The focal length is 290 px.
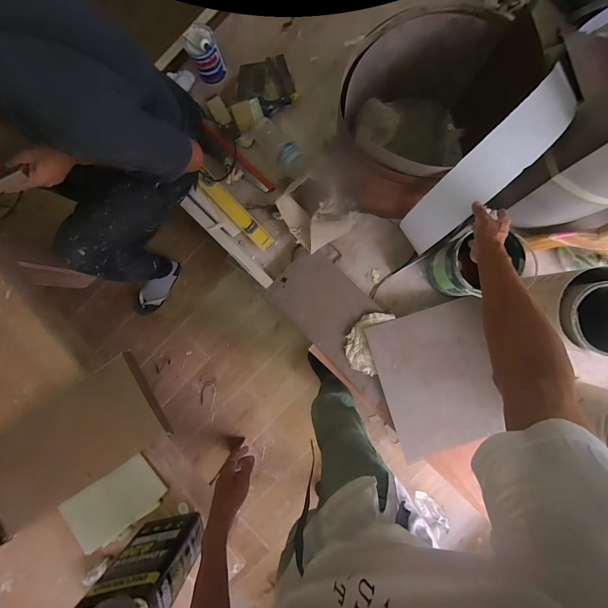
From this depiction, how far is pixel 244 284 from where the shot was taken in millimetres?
1350

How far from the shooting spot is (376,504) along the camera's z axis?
0.459 m

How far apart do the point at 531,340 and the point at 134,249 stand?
1.116 m

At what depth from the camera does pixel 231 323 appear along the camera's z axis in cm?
139.6

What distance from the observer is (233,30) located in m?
1.043

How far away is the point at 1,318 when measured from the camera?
34.79 inches

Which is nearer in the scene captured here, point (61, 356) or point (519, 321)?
point (519, 321)

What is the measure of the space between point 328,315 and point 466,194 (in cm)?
48.7

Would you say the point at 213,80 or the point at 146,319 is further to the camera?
the point at 146,319

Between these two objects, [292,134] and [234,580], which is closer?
[292,134]

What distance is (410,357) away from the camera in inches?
34.40

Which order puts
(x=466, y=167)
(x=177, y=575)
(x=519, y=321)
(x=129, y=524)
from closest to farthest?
1. (x=519, y=321)
2. (x=466, y=167)
3. (x=177, y=575)
4. (x=129, y=524)

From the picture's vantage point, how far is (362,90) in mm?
783

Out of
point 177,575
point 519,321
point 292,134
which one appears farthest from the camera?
point 292,134

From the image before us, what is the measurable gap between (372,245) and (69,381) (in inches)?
39.52

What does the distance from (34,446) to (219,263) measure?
2.845 ft

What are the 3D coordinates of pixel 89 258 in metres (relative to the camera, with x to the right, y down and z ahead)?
(-0.669, -0.144, 0.925)

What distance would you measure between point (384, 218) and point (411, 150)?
0.268m

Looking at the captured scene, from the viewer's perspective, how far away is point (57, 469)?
32.87 inches

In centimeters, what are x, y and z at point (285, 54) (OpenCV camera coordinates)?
(-6.4, -88.9, 103.6)

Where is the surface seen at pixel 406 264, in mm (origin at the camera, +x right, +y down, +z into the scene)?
(325, -127, 929)

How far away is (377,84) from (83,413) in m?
1.233

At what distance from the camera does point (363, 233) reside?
0.999 meters
